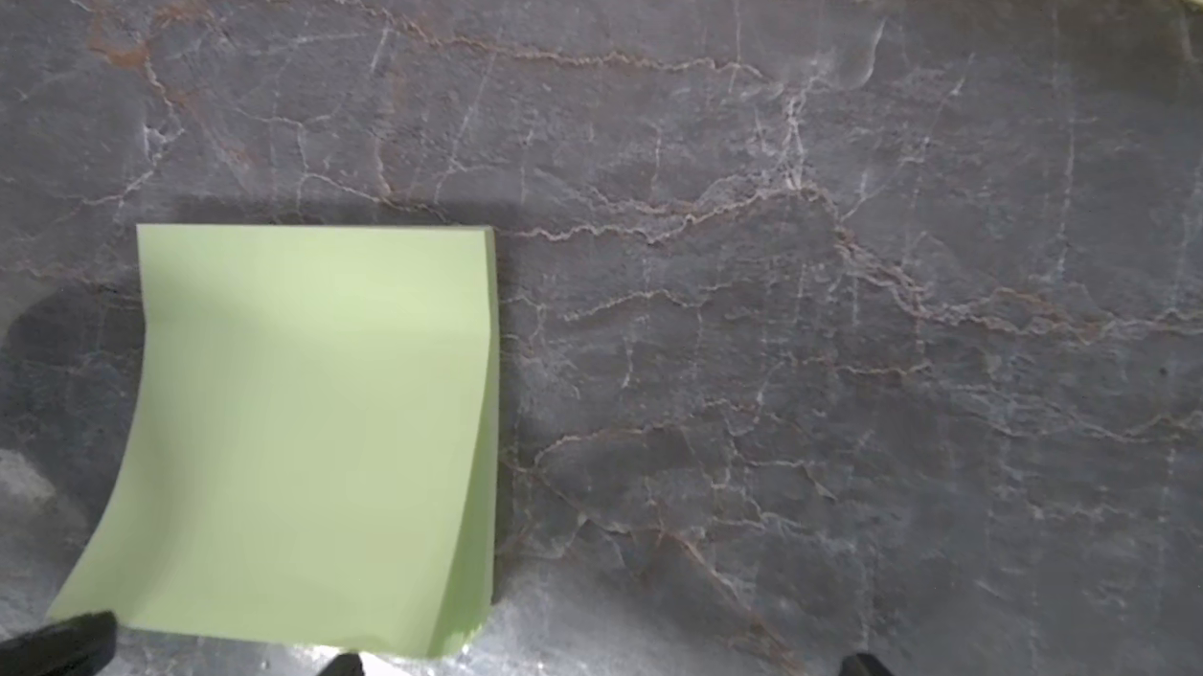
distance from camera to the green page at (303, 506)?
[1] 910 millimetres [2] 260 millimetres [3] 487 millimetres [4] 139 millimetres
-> 4
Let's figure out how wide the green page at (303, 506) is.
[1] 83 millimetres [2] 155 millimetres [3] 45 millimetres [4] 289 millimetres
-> 1
